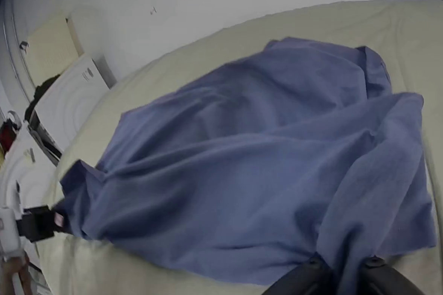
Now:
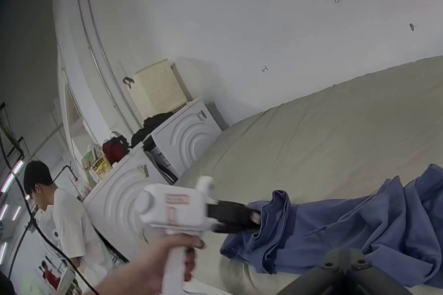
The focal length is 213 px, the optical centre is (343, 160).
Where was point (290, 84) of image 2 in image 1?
[178, 29]
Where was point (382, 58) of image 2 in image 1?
out of view
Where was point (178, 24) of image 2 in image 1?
out of view
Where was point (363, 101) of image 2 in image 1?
[234, 50]
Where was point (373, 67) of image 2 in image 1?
[277, 8]
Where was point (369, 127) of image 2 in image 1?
hidden
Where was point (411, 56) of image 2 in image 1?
out of view
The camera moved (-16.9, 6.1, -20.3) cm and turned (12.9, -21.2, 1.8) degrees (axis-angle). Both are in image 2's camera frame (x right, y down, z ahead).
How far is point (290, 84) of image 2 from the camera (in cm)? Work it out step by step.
Match in image 1: (178, 29)
Lens distortion: too large to triangulate
Depth by eye: about 136.6 cm
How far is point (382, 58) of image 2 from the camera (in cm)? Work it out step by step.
Match in image 1: out of view, so can't triangulate
Depth by eye: about 115.3 cm
